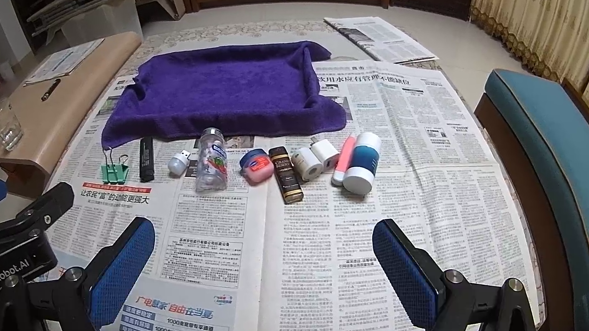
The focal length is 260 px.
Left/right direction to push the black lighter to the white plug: right.
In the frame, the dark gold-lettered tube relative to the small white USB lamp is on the right.
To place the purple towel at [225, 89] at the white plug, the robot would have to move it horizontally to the right in the image.
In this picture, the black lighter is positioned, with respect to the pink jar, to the left.
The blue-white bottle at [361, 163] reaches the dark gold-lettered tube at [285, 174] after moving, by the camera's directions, 3 inches left, 1 inch down and 1 inch forward.
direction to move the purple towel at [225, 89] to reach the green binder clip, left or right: left
